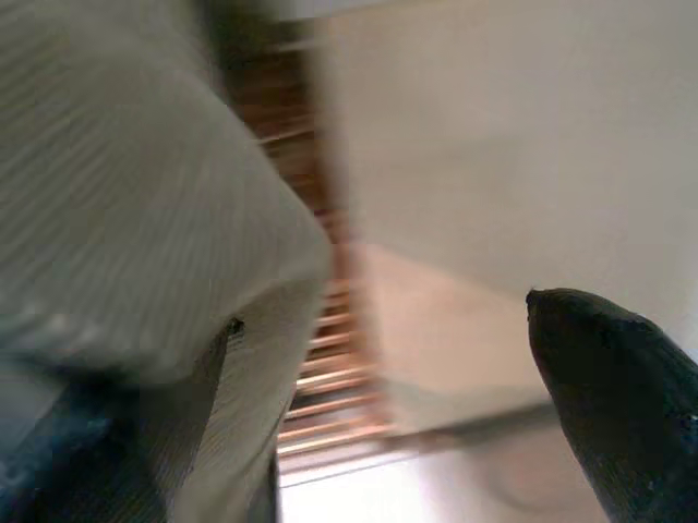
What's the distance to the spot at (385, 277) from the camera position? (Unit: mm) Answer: 536 mm
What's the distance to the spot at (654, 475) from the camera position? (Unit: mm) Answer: 64 mm
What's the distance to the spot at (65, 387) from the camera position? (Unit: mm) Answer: 64 mm
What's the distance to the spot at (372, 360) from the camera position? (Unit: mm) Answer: 650 mm
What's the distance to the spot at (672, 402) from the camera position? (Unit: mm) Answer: 61 mm
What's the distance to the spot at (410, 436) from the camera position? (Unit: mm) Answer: 837 mm
